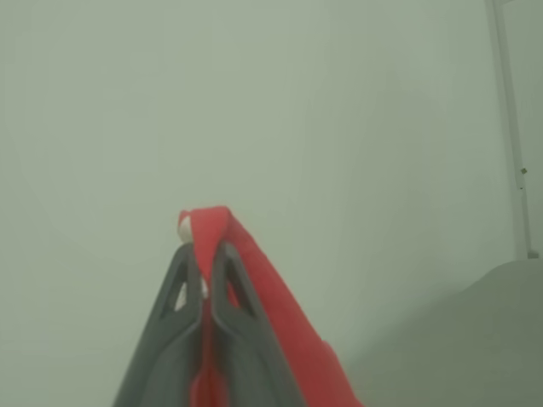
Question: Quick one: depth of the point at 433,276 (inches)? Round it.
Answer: 43 inches

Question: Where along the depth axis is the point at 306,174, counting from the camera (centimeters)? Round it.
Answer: 86 centimeters

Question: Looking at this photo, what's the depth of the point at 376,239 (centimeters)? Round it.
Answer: 98 centimeters

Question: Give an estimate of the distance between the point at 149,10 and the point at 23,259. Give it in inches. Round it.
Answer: 17 inches

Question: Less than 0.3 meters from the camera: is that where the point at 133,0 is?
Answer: No

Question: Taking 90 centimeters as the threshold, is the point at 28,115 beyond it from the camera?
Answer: No

